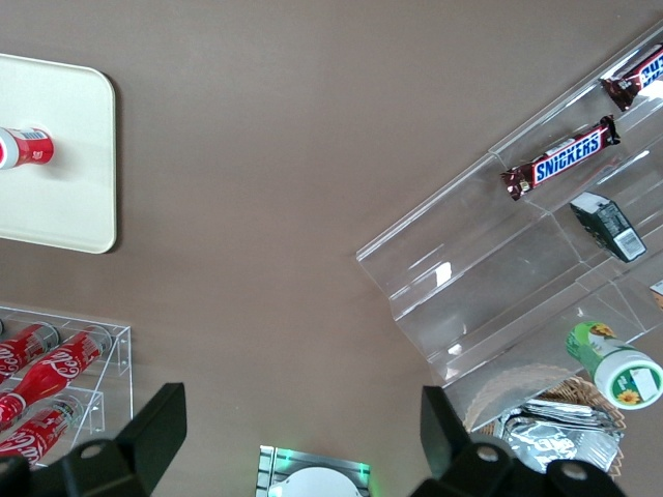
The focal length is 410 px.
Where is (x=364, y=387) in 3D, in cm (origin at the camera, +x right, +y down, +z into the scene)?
(4.2, 22.7, 65.5)

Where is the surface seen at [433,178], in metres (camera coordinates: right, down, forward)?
(0.128, -0.090, 0.552)

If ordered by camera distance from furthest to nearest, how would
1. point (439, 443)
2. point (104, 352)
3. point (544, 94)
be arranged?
point (104, 352)
point (544, 94)
point (439, 443)

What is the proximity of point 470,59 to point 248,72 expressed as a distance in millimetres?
278

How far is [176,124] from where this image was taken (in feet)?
1.801

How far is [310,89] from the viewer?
20.71 inches

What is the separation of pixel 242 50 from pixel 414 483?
2.501ft

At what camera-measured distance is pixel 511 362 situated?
1.925 feet

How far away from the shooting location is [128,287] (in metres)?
0.629

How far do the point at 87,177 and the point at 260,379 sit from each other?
394 mm

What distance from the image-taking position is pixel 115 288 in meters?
0.631

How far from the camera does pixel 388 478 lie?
712 mm

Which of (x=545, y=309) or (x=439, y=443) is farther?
(x=545, y=309)

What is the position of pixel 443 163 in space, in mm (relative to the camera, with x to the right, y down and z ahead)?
(141, -109, 545)

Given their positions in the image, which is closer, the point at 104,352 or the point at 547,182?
the point at 547,182

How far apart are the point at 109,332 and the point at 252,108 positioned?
1.376ft

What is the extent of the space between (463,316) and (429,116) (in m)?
0.290

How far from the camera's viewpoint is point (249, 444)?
0.708m

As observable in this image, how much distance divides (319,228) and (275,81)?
7.92 inches

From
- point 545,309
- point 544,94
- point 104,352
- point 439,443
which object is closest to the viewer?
point 439,443

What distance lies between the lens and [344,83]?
0.521 metres

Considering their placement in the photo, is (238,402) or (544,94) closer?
(544,94)

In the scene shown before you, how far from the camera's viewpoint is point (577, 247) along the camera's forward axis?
0.571 m
